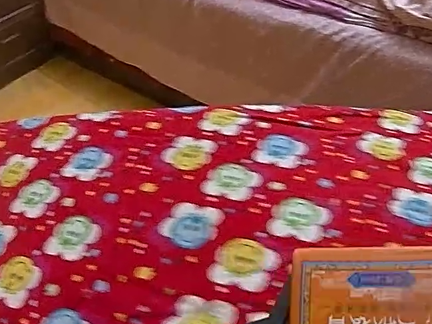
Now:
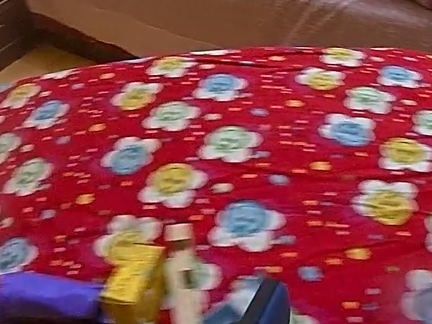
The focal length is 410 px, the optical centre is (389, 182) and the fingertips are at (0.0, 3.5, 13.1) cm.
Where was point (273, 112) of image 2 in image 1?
[340, 184]
